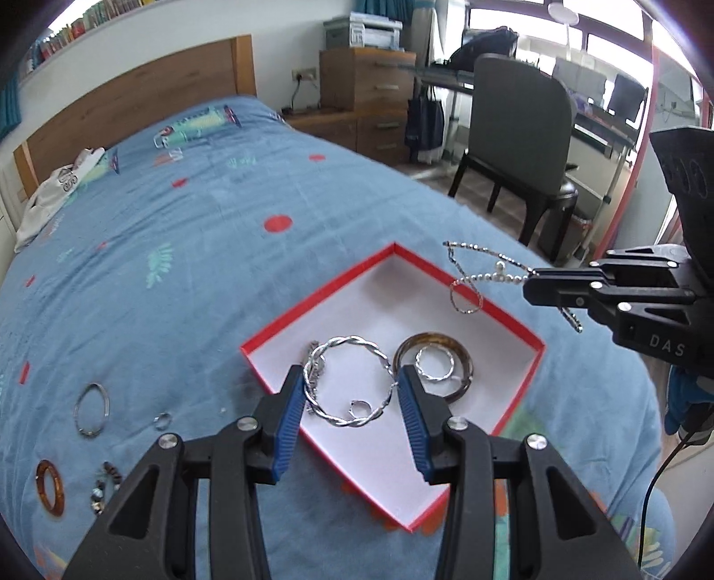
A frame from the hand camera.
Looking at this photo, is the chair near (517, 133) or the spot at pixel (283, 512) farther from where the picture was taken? chair near (517, 133)
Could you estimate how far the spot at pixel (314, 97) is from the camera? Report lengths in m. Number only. 1.467
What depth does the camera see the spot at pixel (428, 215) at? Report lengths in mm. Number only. 416
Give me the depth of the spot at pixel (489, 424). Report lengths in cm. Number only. 20.8
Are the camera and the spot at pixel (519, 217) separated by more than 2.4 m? no
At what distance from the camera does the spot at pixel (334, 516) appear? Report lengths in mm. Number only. 161
